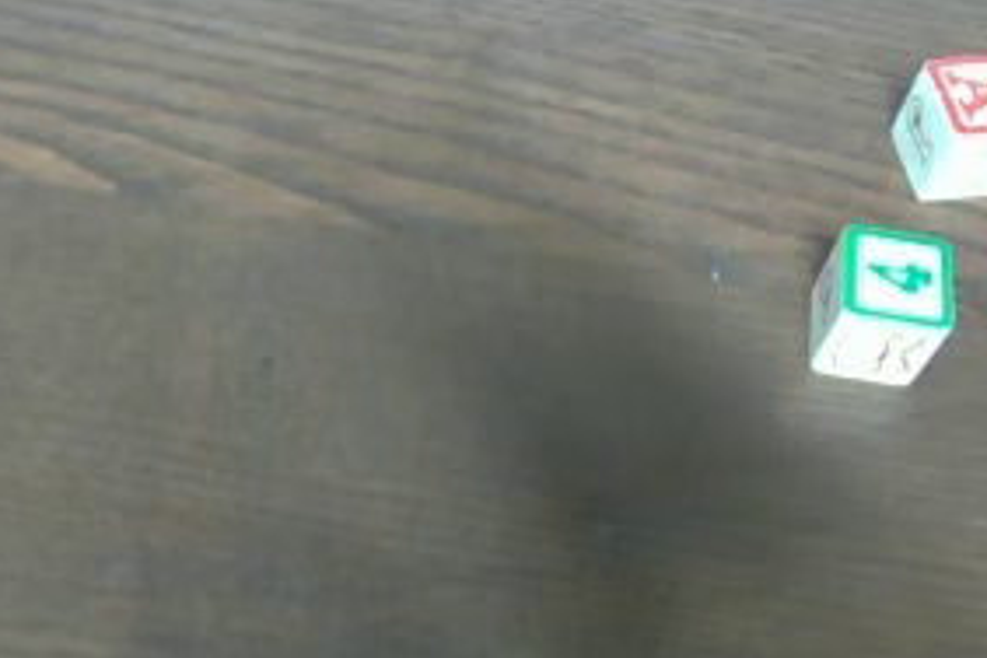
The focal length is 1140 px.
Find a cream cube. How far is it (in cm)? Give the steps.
Location: (880, 306)
Endpoints: (872, 378), (896, 233)
Span in pixels = √((896 - 872)² + (378 - 233)²) = 147 px
Real span ≈ 4.0 cm
Depth = focal length · real span / span in pixels = 1140 · 4.0 / 147 = 31.0 cm
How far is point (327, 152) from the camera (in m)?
0.34
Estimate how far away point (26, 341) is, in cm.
30.1
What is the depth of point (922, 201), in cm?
35.2
